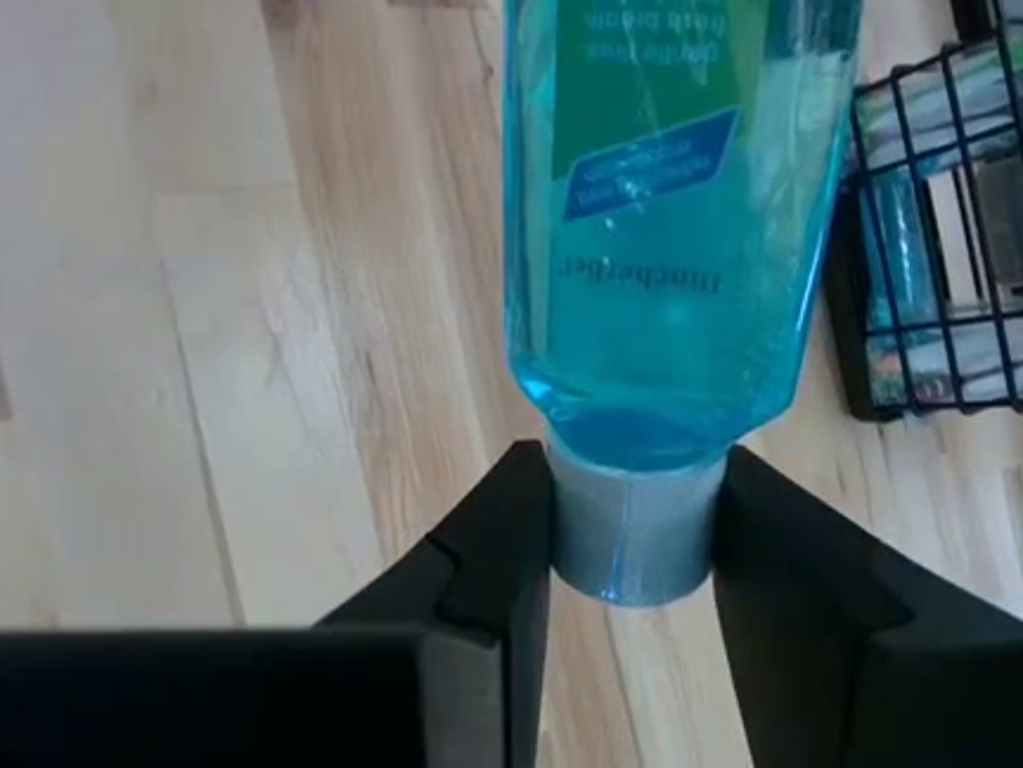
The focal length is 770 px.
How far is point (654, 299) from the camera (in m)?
0.074
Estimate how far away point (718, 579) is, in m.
0.093
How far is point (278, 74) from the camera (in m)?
0.246
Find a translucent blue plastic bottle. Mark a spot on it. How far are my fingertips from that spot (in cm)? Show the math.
Where the fingertips would meet: at (633, 474), depth ≈ 10.9 cm
Translucent blue plastic bottle: at (685, 13), depth ≈ 6.6 cm
Forward = object depth - fingertip depth = 6.6 - 10.9 = -4.3 cm
Right of the fingertips ≈ 0.0 cm
Down from the fingertips ≈ -4.7 cm
Distance = √(forward² + right² + down²) = √((-4.3)² + 0.0² + (-4.7)²) = 6.4 cm
